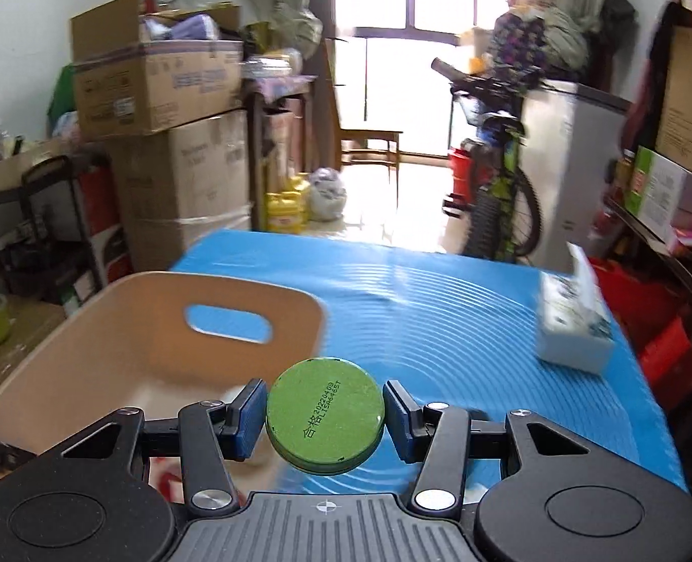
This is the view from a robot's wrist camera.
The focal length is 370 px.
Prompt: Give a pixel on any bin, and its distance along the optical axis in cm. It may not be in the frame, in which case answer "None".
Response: x=125, y=341, 30.4 cm

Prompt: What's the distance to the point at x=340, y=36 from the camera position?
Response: 211.8 cm

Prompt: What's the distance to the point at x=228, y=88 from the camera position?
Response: 103.0 cm

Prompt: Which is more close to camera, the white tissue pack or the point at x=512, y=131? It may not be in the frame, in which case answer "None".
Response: The white tissue pack

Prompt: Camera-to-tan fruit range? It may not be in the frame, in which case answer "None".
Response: None

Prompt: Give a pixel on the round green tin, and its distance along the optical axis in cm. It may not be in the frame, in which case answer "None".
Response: x=325, y=415, 11.1 cm

